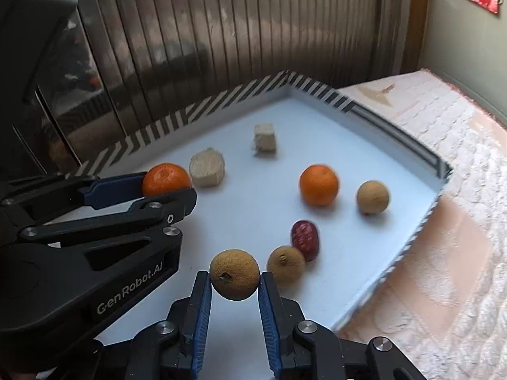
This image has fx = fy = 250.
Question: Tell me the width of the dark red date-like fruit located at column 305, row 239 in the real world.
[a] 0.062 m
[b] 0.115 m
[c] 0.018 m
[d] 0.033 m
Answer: c

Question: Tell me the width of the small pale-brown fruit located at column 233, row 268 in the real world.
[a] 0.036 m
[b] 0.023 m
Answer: b

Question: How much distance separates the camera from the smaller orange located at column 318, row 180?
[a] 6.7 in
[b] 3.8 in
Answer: a

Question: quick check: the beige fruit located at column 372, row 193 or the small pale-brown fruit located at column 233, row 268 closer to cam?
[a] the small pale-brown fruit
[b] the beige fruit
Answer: a

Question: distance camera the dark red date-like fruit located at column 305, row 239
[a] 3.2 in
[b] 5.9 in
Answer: b

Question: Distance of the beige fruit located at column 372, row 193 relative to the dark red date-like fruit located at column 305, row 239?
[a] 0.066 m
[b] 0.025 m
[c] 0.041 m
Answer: a

